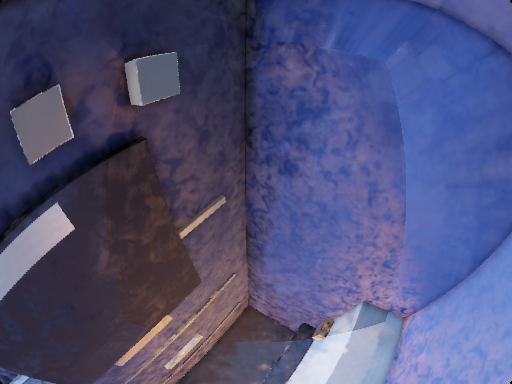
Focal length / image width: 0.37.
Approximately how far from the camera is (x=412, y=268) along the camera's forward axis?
347 mm

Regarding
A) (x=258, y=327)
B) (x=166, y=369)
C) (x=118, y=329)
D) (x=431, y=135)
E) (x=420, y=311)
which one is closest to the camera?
(x=431, y=135)

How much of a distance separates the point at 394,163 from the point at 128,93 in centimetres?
43.6

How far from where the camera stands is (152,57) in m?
0.164

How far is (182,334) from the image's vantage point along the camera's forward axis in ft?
1.896

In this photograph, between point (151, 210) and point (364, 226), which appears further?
point (364, 226)

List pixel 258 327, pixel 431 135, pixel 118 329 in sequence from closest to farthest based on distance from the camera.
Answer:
pixel 431 135 < pixel 118 329 < pixel 258 327

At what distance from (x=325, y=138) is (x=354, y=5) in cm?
26.0

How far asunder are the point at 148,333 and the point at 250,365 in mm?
997

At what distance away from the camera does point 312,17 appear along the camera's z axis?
220mm

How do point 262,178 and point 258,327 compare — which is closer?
point 262,178

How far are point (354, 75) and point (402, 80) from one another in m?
0.082

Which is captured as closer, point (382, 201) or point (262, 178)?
point (382, 201)

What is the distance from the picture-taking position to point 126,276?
0.270m

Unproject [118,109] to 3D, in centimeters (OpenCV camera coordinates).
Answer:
(-18.0, -10.8, 19.0)

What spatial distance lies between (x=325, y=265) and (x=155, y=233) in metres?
0.484

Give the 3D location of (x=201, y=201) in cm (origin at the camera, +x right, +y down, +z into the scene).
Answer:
(-12.2, 2.1, 41.8)

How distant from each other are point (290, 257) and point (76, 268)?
0.598 m

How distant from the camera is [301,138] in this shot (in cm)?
37.5

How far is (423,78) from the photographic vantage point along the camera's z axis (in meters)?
0.176

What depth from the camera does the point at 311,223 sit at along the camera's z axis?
0.484 metres

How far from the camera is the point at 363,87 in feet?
0.816

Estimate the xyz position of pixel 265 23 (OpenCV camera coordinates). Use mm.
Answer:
(18, -324, 268)
